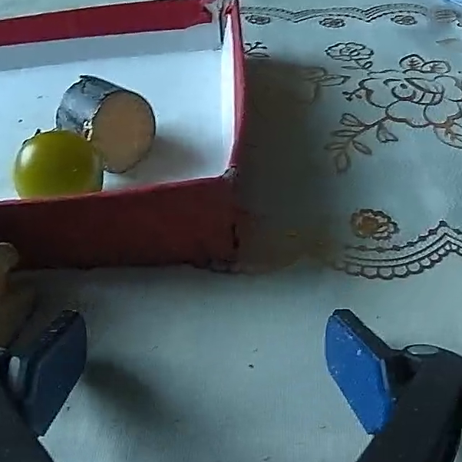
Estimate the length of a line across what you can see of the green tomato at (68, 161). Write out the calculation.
Actual size ≈ 3.2 cm
Endpoints: (13, 167), (100, 158)
Size in pixels = √((100 − 13)² + (167 − 158)²) = 87 px
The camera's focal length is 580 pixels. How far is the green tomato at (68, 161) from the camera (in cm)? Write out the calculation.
Distance = focal length × actual size ÷ size in pixels = 580 × 3.2 ÷ 87 = 21.3 cm
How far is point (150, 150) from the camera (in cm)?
25.4
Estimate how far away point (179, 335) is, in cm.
17.0
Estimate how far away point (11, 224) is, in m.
0.179
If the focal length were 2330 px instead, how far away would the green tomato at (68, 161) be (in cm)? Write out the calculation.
Distance = focal length × actual size ÷ size in pixels = 2330 × 3.2 ÷ 87 = 85.7 cm
